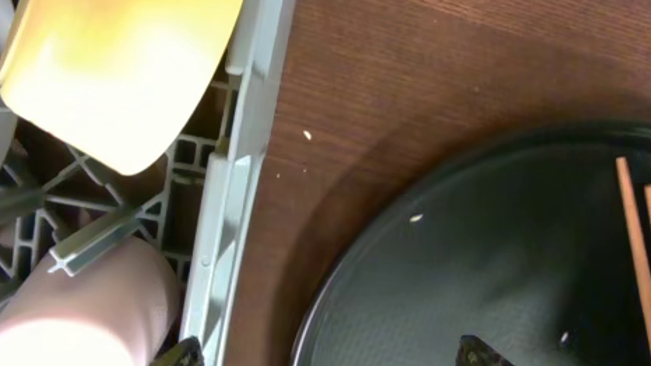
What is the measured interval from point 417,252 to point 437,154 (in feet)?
0.20

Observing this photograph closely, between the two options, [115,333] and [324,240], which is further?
[324,240]

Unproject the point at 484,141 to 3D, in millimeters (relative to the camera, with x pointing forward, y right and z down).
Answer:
(267, 94, -24)

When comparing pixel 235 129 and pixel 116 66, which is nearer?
pixel 116 66

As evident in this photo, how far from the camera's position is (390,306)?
0.28 m

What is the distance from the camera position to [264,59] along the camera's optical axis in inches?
7.73

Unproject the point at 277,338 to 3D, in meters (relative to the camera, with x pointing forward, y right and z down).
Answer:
(0.283, -0.030, 0.098)

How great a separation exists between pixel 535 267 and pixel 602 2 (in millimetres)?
163

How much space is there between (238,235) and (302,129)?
77 mm

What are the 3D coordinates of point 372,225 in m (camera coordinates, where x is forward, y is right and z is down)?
(0.266, 0.028, 0.025)

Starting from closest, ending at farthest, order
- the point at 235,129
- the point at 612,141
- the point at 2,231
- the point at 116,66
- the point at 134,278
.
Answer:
1. the point at 116,66
2. the point at 235,129
3. the point at 134,278
4. the point at 2,231
5. the point at 612,141

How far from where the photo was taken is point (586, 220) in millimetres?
279

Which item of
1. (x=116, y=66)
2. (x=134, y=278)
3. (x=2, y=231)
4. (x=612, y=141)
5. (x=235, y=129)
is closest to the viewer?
(x=116, y=66)

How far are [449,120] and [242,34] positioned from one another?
15.1 centimetres

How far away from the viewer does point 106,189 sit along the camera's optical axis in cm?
25.1

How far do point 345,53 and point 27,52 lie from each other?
164mm

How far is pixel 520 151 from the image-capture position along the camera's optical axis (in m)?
0.27

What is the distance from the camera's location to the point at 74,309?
0.17m

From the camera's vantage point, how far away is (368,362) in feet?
0.94

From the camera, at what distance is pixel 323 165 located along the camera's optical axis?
0.880 feet

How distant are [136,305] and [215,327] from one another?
0.04 meters

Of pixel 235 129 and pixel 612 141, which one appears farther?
pixel 612 141

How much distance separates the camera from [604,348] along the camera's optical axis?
11.63 inches
